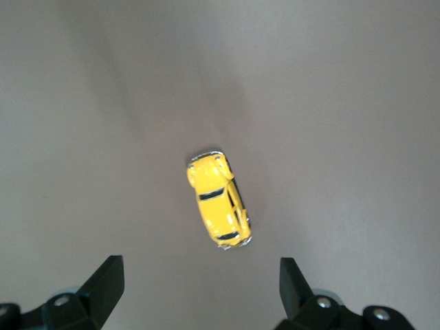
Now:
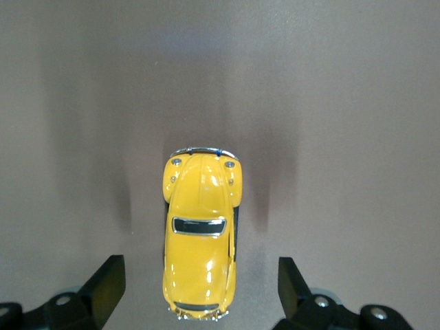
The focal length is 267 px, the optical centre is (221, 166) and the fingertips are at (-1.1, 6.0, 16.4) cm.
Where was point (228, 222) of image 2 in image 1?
[225, 187]
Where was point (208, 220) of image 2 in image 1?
[215, 190]
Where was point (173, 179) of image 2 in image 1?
[192, 176]
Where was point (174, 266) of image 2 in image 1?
[208, 217]
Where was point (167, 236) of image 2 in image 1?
[198, 204]
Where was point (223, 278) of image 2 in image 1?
[235, 218]
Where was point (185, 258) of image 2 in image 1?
[211, 211]
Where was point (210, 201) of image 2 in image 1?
[212, 180]
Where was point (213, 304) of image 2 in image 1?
[236, 231]
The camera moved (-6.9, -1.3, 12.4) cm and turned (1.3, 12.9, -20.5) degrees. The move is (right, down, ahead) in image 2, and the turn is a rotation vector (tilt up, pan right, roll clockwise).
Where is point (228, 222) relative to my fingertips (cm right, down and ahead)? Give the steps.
Match in image 1: (225, 187)
Lens distortion: small
Without the rotation = (225, 187) rotated by (-1.3, -12.9, 20.5) degrees = (156, 183)
Shift in x = 156 - 228 = -72 px
Pixels from centre = 156 - 221 = -65 px
Depth = (focal length × move right - pixels from centre × move ahead) / shift = (267 × (-6.9) - (-65) × 12.4) / (-72) = (-1842.3 - (-806)) / (-72) = -1036.3 / (-72) = 14.4 cm
Right of the camera = (x - centre x) × depth / focal length = (228 - 221) × 14.4 / 267 = 0.4 cm
Down from the camera = (y - centre y) × depth / focal length = (222 - 166) × 14.4 / 267 = 3.0 cm
From the fingertips = (right, down, depth) - fingertips = (0.4, 3.0, 14.4) - (-1.1, 6.0, 16.4) = (1.5, -3.0, -2.0) cm
Would the fingertips close on that exact spot? no
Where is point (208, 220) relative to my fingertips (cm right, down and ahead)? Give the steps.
Match in image 1: (215, 190)
Lens distortion: small
Without the rotation = (215, 190) rotated by (-1.3, -12.9, 20.5) degrees = (145, 182)
Shift in x = 145 - 208 = -63 px
Pixels from centre = 145 - 221 = -76 px
Depth = (focal length × move right - pixels from centre × move ahead) / shift = (267 × (-6.9) - (-76) × 12.4) / (-63) = (-1842.3 - (-942.4)) / (-63) = -899.9 / (-63) = 14.3 cm
Right of the camera = (x - centre x) × depth / focal length = (208 - 221) × 14.3 / 267 = -0.7 cm
Down from the camera = (y - centre y) × depth / focal length = (220 - 166) × 14.3 / 267 = 2.9 cm
From the fingertips = (right, down, depth) - fingertips = (-0.7, 2.9, 14.3) - (-1.1, 6.0, 16.4) = (0.4, -3.1, -2.1) cm
Would the fingertips close on that exact spot? no
